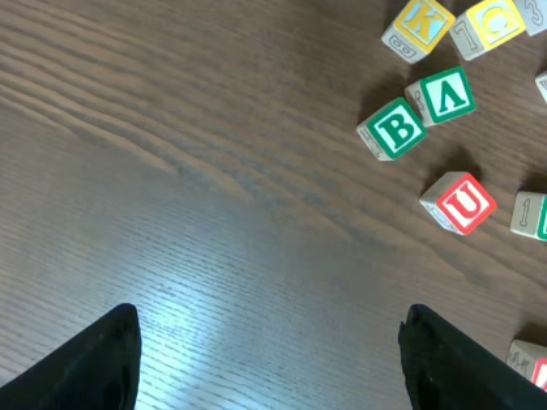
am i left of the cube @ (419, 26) yep
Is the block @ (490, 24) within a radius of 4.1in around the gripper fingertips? nope
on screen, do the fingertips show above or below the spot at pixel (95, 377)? above
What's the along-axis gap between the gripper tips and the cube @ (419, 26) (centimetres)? 21.3cm
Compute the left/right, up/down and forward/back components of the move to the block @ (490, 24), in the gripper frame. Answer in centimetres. right: 14.1cm, then up: 4.3cm, then forward: 21.3cm
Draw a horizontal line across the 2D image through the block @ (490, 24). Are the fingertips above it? nope
